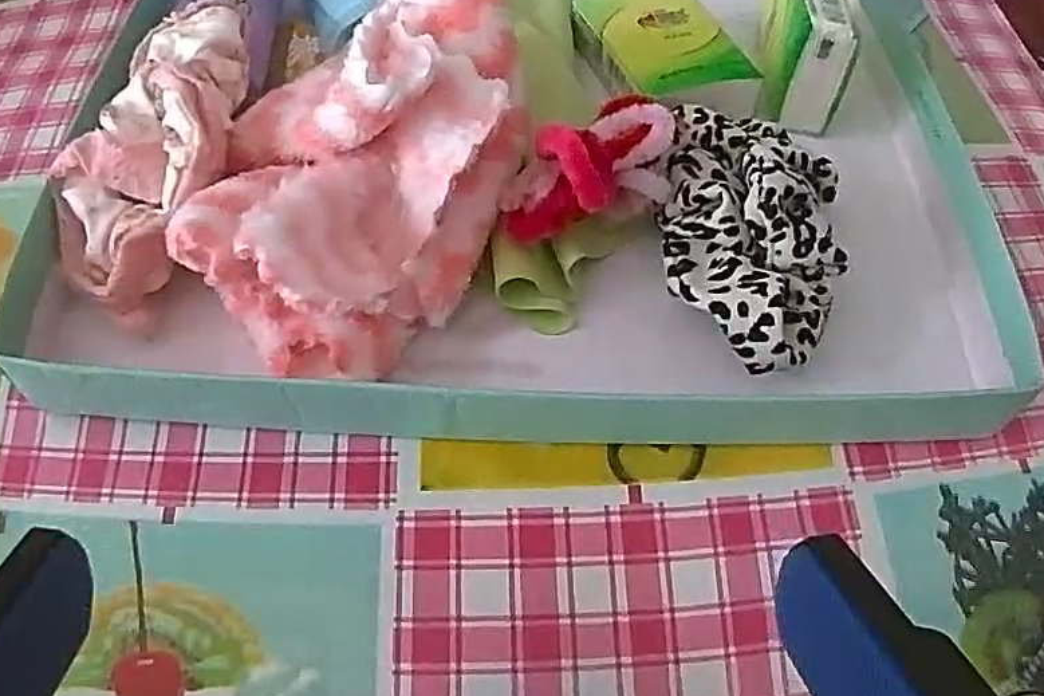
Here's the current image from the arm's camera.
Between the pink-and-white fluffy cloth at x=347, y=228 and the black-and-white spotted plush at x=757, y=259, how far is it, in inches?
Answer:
4.3
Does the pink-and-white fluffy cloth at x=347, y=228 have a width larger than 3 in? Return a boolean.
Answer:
True
